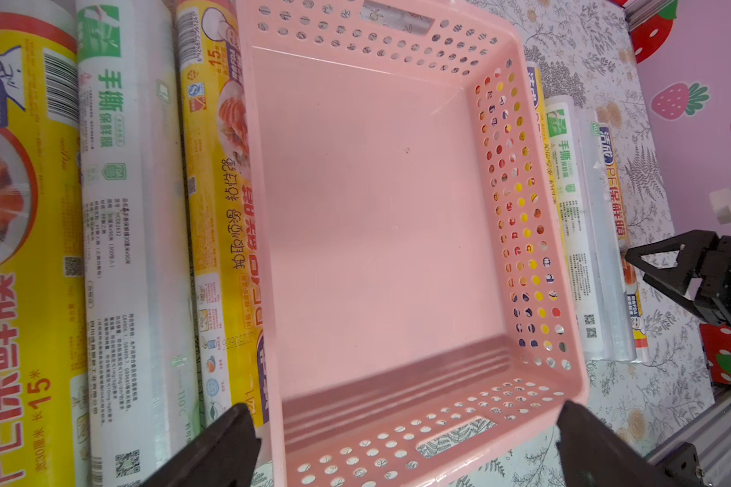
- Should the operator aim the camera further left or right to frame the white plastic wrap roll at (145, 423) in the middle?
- left
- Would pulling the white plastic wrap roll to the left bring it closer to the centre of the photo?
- no
